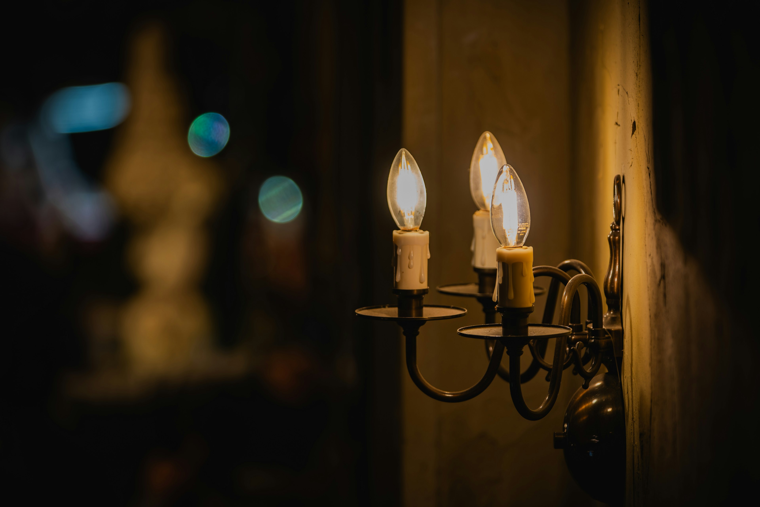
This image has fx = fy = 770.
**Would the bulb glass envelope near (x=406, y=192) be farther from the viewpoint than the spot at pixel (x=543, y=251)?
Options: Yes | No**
No

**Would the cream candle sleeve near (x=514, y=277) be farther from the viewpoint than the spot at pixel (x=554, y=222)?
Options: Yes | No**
No

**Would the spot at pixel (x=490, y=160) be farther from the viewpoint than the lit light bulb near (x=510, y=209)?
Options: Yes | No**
Yes

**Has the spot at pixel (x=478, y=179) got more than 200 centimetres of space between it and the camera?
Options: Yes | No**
No

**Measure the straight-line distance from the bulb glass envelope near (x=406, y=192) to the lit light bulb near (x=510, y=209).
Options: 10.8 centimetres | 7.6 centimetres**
10.8 centimetres

